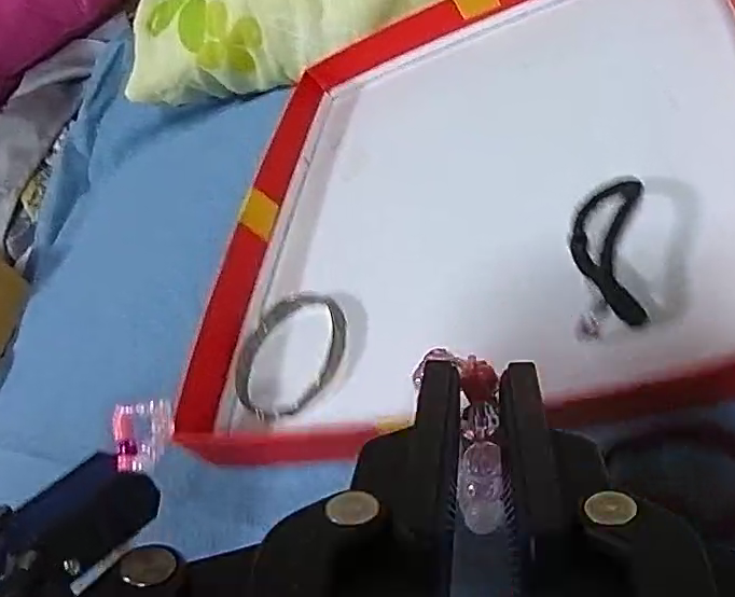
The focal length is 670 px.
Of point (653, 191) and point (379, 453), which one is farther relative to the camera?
point (653, 191)

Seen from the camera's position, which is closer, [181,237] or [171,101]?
[181,237]

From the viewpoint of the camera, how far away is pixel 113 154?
0.65 metres

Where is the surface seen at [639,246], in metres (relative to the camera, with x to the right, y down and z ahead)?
(0.096, -0.017, 0.221)

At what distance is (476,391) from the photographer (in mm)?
135

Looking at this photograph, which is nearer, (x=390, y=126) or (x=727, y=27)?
(x=727, y=27)

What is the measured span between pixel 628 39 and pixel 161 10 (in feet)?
1.30

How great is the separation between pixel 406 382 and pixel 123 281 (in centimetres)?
29.9

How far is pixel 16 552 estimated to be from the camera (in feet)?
0.53

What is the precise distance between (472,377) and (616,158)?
155 mm

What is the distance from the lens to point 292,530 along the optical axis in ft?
0.26

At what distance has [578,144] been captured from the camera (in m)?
0.27

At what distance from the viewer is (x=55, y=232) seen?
2.104 feet

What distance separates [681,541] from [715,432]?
0.12 meters

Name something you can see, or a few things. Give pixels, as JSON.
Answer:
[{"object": "clear pink bead bracelet", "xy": [479, 444]}, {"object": "silver bangle", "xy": [293, 358]}]

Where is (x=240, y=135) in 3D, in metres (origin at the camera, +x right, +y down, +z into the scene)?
(-0.100, -0.123, 0.496)

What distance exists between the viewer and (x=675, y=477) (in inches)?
6.82

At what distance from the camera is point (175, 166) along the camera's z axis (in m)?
0.54
